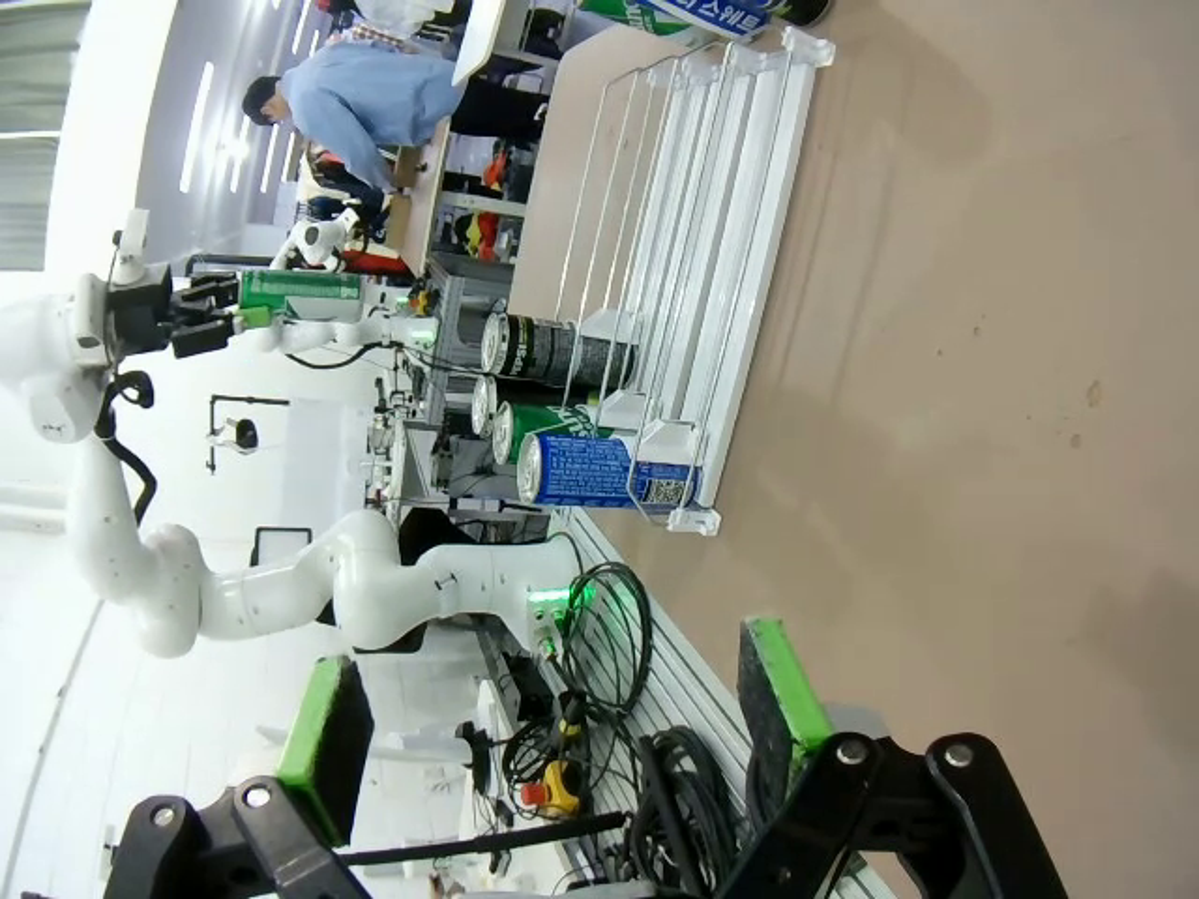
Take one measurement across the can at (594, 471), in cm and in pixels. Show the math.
Actual size ≈ 13.8 cm
Edges: (517, 467), (699, 477)
Size in pixels = √((699 - 517)² + (477 - 467)²) = 182 px
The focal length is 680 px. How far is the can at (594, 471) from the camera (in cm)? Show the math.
Depth = focal length × actual size / size in pixels = 680 × 13.8 / 182 = 51.6 cm
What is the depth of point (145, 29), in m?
2.69
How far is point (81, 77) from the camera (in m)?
2.61
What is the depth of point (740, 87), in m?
0.50
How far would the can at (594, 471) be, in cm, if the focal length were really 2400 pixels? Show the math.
Depth = focal length × actual size / size in pixels = 2400 × 13.8 / 182 = 182.0 cm
